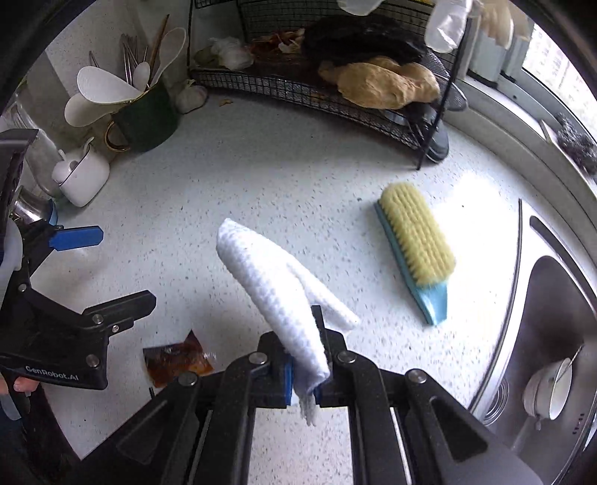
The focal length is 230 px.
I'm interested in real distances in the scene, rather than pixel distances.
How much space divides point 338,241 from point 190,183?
6.87 inches

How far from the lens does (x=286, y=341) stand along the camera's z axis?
0.261ft

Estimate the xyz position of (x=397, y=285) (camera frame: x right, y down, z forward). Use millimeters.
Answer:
(77, 25, 166)

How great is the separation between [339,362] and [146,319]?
18.5cm

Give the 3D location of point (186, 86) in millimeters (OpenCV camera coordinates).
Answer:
(-180, -266, 257)

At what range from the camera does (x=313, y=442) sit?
0.409 feet

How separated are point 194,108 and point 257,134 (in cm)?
15.1

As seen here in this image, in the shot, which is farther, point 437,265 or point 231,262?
point 437,265

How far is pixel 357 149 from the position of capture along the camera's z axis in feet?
0.738

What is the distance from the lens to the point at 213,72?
9.50 inches

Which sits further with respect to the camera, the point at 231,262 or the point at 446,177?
the point at 446,177

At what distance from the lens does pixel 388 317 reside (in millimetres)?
158

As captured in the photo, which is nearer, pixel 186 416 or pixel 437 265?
pixel 186 416

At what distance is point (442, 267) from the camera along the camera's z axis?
14.0 cm

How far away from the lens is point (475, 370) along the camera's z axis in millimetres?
130

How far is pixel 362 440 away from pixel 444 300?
0.144m

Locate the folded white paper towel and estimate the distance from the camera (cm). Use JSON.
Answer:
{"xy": [276, 295], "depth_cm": 8.5}

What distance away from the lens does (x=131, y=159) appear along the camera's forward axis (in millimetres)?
271
